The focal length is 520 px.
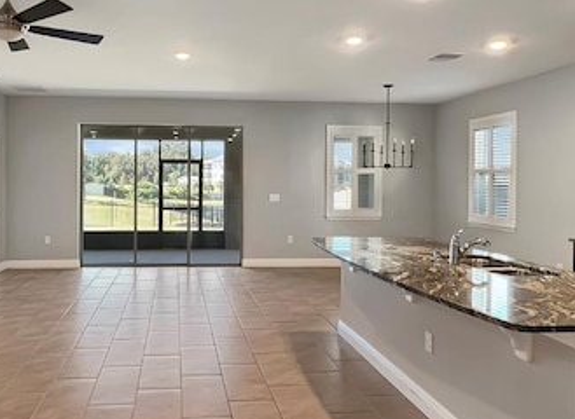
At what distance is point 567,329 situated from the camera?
6.72ft

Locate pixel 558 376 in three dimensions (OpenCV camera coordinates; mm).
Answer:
(1045, 651, 2257)

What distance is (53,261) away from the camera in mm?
7698

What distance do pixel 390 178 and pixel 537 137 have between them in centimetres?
274

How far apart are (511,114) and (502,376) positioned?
5235 mm

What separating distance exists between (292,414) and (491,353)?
121 cm

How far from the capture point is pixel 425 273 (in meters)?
3.06

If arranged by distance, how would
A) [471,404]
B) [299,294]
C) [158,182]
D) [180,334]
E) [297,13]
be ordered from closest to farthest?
[471,404] → [297,13] → [180,334] → [299,294] → [158,182]

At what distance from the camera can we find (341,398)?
3.48 meters

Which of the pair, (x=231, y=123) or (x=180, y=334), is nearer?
(x=180, y=334)

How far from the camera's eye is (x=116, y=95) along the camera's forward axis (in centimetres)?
751

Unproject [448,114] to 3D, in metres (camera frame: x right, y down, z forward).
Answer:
(2.52, -1.57, 8.73)

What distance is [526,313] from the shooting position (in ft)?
7.21

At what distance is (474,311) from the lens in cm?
225

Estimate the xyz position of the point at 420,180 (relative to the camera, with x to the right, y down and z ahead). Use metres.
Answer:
(2.17, -0.52, 9.14)

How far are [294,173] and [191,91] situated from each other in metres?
2.24

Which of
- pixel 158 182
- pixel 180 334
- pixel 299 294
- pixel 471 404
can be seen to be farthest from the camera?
pixel 158 182

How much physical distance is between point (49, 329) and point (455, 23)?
4451mm

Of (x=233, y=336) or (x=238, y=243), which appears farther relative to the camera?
(x=238, y=243)

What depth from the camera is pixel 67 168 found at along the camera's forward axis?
7662 millimetres

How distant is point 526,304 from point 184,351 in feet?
8.99

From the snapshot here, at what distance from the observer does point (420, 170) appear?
30.0 ft

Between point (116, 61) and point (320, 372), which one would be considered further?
point (116, 61)
